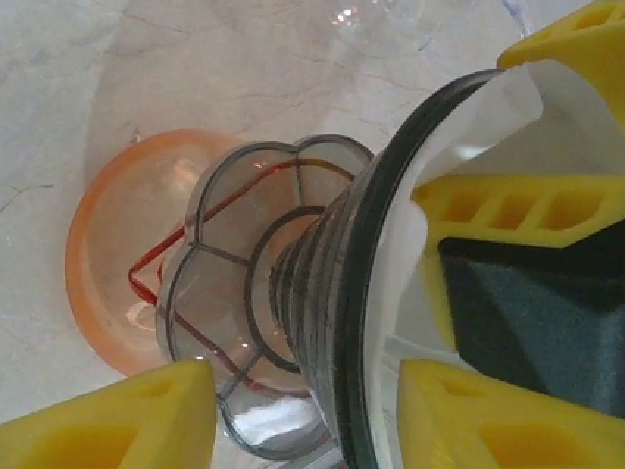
[request] Relative to the orange server @ [112, 259], does the white coffee filter @ [541, 128] belong to the background or the foreground of the shot?
[reply] the foreground
[request] After mirroring the image left-to-right, which would appear higher, the orange server @ [112, 259] or the white coffee filter @ [541, 128]?
[reply] the white coffee filter
[request] If things can only be pushed rightward in the camera's view, which of the orange server @ [112, 259] or the white coffee filter @ [541, 128] should be pushed to widen the gap between them?
[reply] the white coffee filter
[request] Is there more horizontal room between the white coffee filter @ [541, 128] and the right edge of the photo than between it and the left edge?
[reply] no
[request] Which would a lidar pulse from the camera bounce back from later: the orange server @ [112, 259] or the white coffee filter @ [541, 128]?
[reply] the orange server
[request] Which side of the gripper, from the camera's view, would a correct description put the orange server @ [112, 259] on, left or right?
[reply] left
